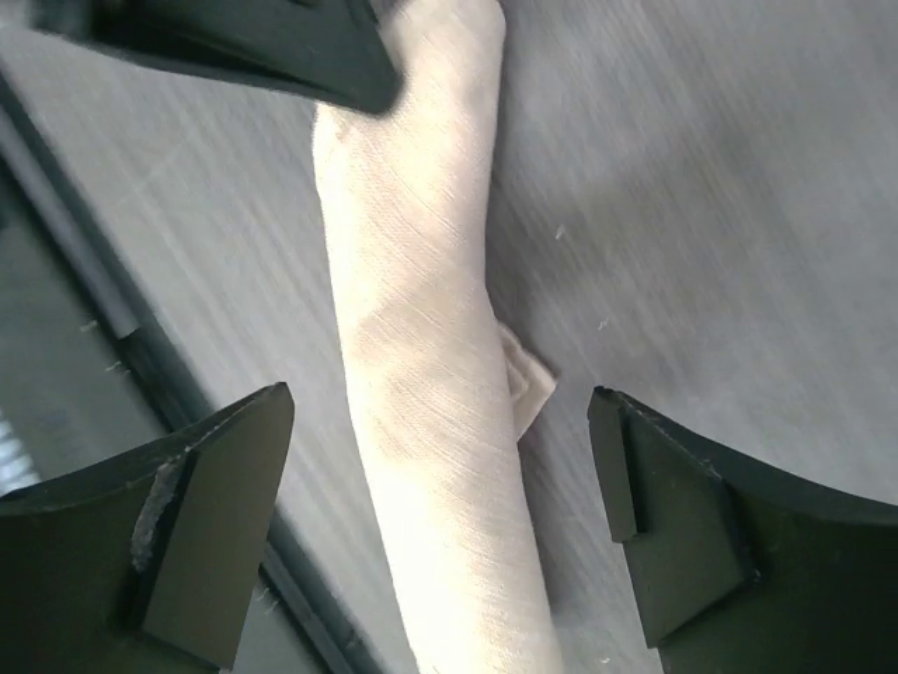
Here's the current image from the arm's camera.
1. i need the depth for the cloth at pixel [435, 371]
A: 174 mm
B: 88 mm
A
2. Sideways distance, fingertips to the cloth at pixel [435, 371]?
2 mm to the left
